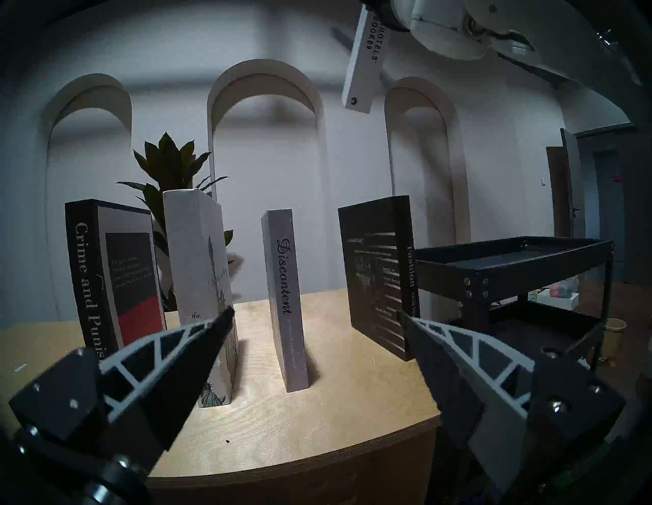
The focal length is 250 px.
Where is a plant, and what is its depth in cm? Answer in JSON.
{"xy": [173, 167], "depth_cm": 120.4}
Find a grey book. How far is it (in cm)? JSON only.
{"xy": [277, 221], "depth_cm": 29.7}
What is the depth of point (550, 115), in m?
2.772
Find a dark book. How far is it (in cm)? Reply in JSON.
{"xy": [377, 228], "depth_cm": 38.4}
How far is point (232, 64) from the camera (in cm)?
151.2
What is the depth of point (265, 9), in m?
1.538
